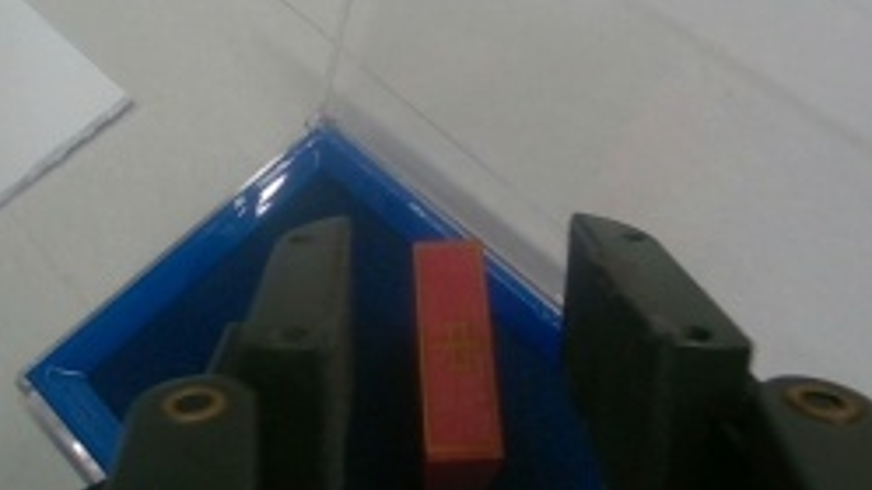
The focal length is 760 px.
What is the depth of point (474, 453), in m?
0.110
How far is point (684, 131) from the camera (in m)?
0.188
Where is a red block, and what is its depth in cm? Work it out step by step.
Position in the image: (457, 362)
Edge pixels: (420, 371), (496, 366)
Span in the image = sqrt((496 - 420)^2 + (371 - 366)^2) = 76 px
True span: about 1.0 cm
Depth = focal length * true span / span in the image = 760 * 1.0 / 76 = 10.0 cm
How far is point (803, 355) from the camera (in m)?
0.162
